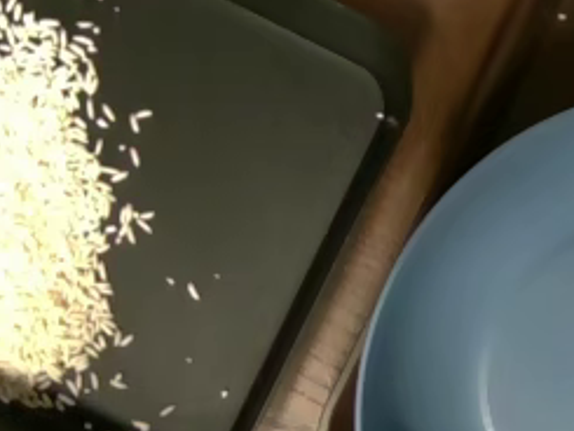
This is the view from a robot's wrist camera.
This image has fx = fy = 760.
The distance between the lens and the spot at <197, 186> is 28.3 cm.
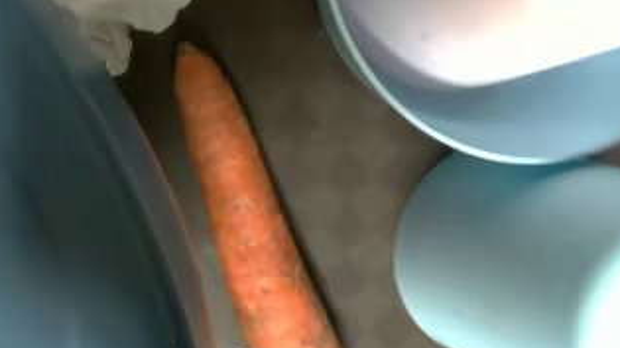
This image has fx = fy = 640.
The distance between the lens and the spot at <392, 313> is 22.5 cm.
